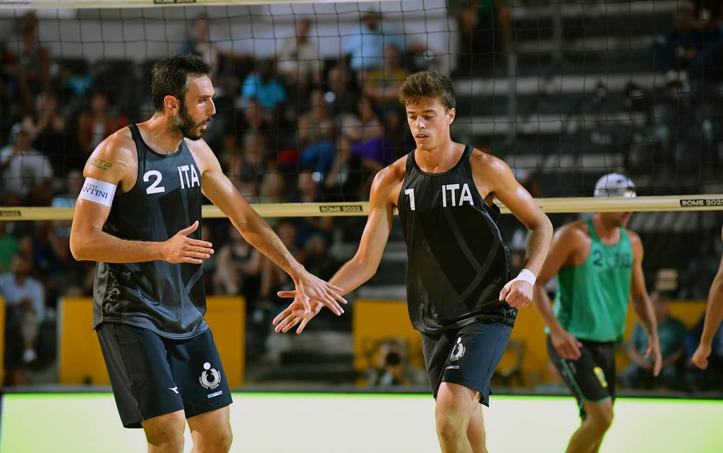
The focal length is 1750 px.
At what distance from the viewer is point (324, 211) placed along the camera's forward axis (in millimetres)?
12008

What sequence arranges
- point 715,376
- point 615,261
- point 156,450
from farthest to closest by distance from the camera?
point 715,376 > point 615,261 > point 156,450

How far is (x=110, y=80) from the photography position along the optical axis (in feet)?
83.7

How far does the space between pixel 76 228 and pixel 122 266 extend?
51 cm

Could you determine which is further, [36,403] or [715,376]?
[715,376]

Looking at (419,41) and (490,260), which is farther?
(419,41)

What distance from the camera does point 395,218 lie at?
2317cm

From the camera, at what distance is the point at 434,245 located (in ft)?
32.6

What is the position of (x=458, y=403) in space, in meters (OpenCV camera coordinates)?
(0.50, 0.91, 9.02)

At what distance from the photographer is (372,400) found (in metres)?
13.9

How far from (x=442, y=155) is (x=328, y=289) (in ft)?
3.34

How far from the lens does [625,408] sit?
13703 millimetres

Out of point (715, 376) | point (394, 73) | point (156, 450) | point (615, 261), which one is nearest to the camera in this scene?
point (156, 450)

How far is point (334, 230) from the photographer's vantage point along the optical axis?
21172mm

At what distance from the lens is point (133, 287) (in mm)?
9102

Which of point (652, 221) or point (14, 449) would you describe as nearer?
point (14, 449)

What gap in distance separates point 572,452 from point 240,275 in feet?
28.2

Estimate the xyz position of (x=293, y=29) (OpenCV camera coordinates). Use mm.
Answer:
(-1024, -2947, 26266)

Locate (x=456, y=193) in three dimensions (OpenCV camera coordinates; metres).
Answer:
(0.53, -0.18, 9.82)

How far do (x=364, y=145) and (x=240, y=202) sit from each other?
11.2m

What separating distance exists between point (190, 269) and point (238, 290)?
34.5 feet

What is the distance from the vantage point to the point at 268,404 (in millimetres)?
13977

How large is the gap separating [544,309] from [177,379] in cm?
404
